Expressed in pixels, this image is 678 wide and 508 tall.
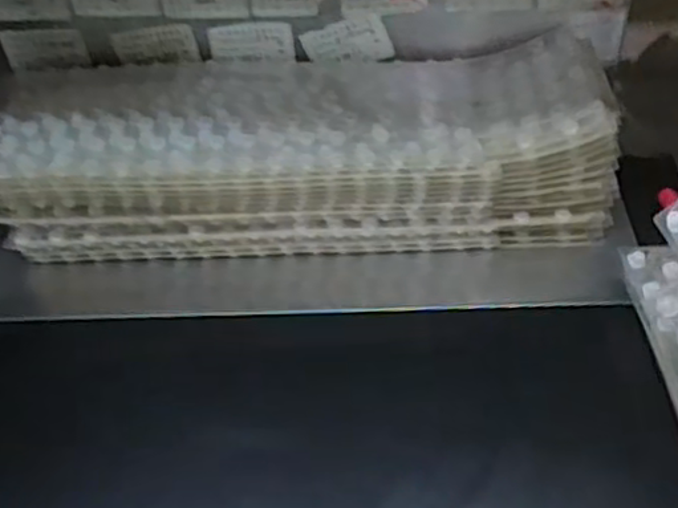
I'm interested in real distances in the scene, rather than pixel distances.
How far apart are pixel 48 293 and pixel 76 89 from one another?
14.8 centimetres

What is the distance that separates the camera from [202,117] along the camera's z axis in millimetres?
557

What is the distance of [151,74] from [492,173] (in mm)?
258

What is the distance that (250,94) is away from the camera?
1.865 ft

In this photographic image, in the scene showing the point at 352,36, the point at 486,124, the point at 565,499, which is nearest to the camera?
the point at 565,499

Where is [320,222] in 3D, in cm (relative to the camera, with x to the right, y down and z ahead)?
(-1.3, -2.2, 56.7)

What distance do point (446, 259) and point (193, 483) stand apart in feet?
0.765

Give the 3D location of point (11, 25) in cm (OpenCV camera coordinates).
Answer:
(-24.4, -17.0, 61.6)

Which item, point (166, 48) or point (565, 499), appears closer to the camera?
point (565, 499)

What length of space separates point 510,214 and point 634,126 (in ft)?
0.659

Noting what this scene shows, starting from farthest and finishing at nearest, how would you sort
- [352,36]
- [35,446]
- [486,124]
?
[352,36] > [486,124] > [35,446]

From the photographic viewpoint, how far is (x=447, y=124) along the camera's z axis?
1.769 feet

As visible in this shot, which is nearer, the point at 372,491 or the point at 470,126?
the point at 372,491

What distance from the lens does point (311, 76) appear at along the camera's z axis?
588 mm

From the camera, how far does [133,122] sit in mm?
558

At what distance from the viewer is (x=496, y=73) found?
56.6 centimetres

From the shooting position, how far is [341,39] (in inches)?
23.45

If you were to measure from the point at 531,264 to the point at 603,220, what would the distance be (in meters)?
0.059

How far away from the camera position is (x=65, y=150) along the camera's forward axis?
0.543m

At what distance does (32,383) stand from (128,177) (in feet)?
0.460

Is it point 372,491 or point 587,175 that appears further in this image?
point 587,175

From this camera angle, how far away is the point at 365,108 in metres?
0.559

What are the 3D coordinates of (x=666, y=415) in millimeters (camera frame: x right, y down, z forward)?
(183, 91, 456)
